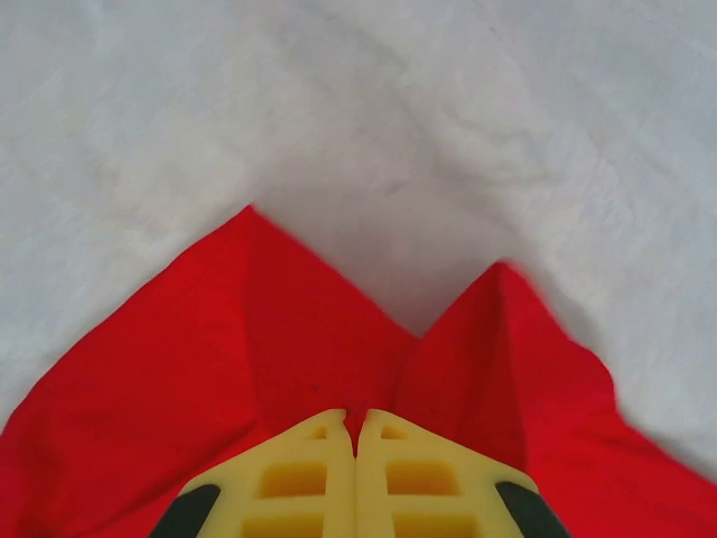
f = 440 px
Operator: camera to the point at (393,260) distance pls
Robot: 22.7 centimetres.
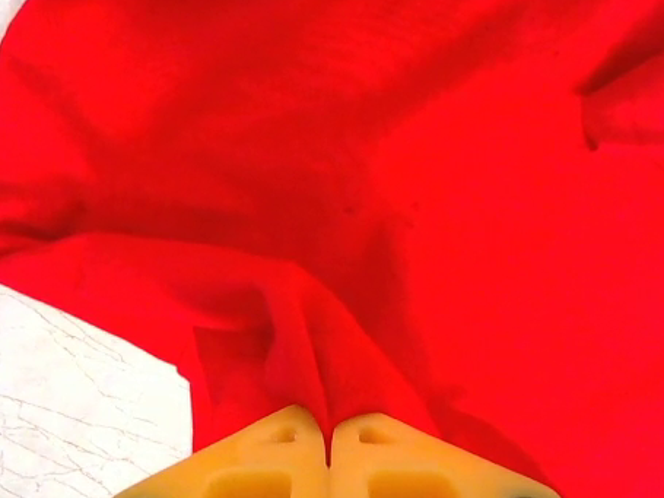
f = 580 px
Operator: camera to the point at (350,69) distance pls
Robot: 14.3 centimetres.
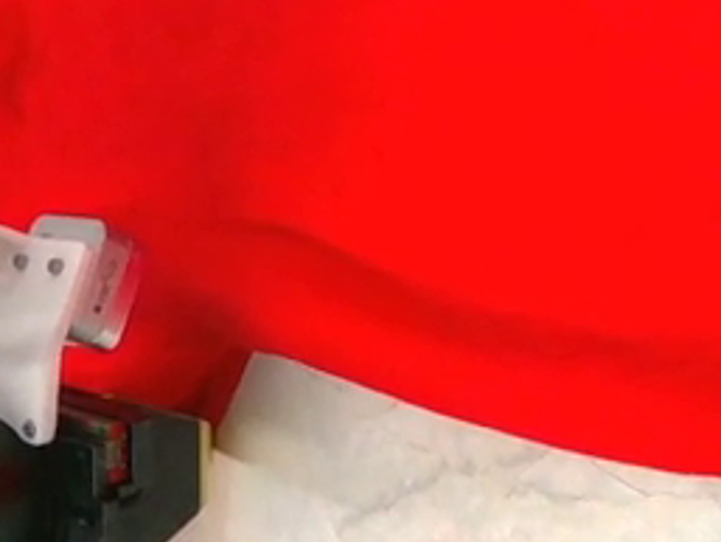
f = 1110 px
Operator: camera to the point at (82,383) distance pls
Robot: 50.0 centimetres.
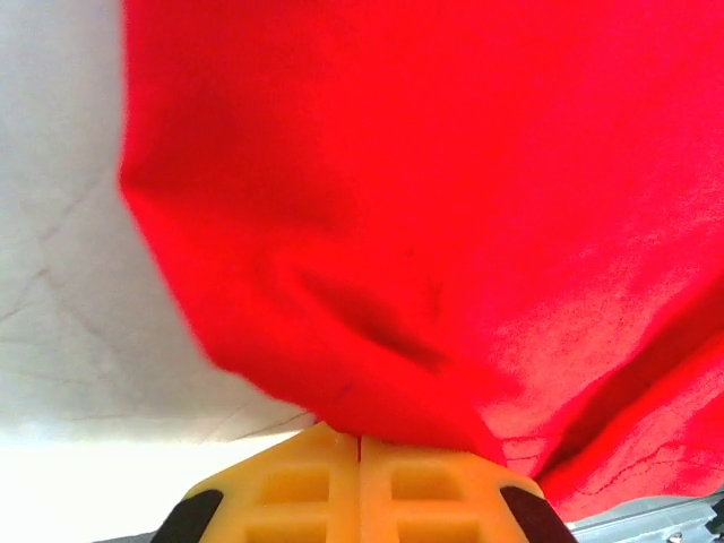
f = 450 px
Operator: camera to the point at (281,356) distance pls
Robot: 7.3 centimetres.
